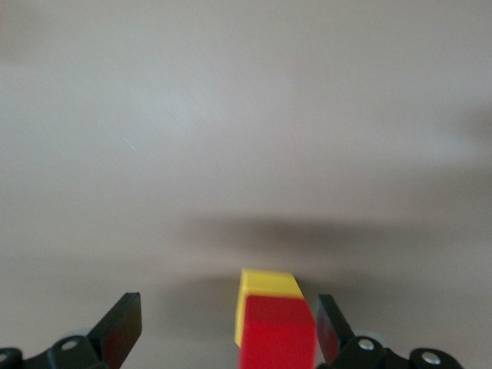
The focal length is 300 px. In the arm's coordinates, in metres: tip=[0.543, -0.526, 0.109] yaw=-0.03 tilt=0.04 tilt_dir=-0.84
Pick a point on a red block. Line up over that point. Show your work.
Red block: pixel (278, 332)
Spot straight below the gripper: (234, 239)
Offset right in the image ≈ 0.029 m
Offset up in the image ≈ -0.032 m
Image right, in the arm's axes = (cos(yaw), sin(yaw)) = (cos(-0.03), sin(-0.03)) = (1.000, -0.030)
Image up, in the arm's axes = (-sin(yaw), cos(yaw)) = (0.030, 1.000)
Move = offset right × image right + offset up × image up = 0.029 × (1.000, -0.030) + (-0.032) × (0.030, 1.000) = (0.028, -0.033) m
New position = tip + move = (0.543, -0.526) + (0.028, -0.033) = (0.571, -0.559) m
Length of the move = √(0.028² + (-0.033)²) = 0.043 m
Lined up to begin with (within 0.02 m)? 0.043 ≥ 0.02, so no
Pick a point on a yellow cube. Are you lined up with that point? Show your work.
Yellow cube: pixel (265, 287)
Spot straight below the gripper: (234, 239)
Offset right in the image ≈ 0.026 m
Offset up in the image ≈ -0.029 m
Image right, in the arm's axes = (cos(yaw), sin(yaw)) = (cos(-0.03), sin(-0.03)) = (1.000, -0.030)
Image up, in the arm's axes = (-sin(yaw), cos(yaw)) = (0.030, 1.000)
Move = offset right × image right + offset up × image up = 0.026 × (1.000, -0.030) + (-0.029) × (0.030, 1.000) = (0.025, -0.030) m
New position = tip + move = (0.543, -0.526) + (0.025, -0.030) = (0.568, -0.556) m
Length of the move = √(0.025² + (-0.030)²) = 0.039 m
Lined up (within 0.02 m)? 0.039 ≥ 0.02, so no
